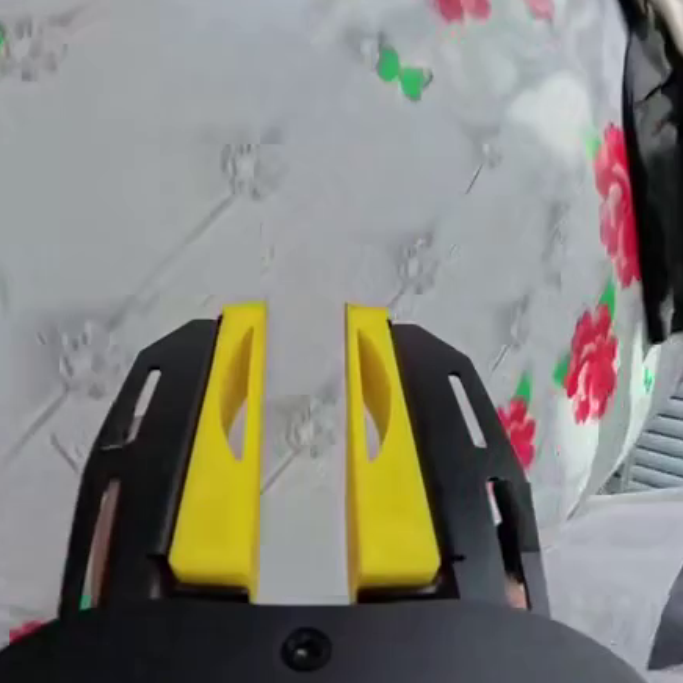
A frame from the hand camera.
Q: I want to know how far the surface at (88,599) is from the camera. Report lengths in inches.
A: About 2.3 in.
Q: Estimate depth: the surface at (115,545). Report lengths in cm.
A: I'd say 6.2 cm.
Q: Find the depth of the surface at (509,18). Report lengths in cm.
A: Close to 33.3 cm.
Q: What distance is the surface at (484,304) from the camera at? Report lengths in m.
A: Estimated at 0.322 m.
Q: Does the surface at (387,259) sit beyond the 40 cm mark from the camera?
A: no
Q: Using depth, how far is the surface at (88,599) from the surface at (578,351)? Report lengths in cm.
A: The distance is about 46.3 cm.
